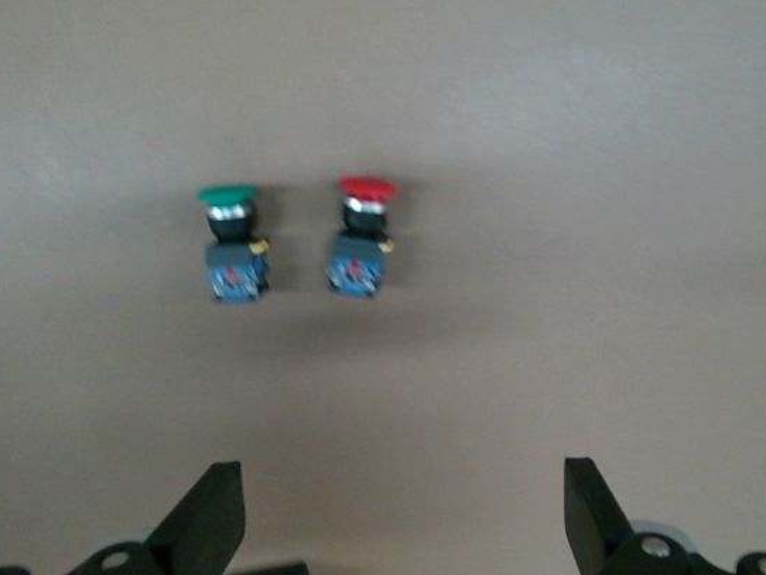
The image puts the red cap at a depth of 368 millimetres.
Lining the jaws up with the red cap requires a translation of 35 millimetres left and 90 millimetres up.
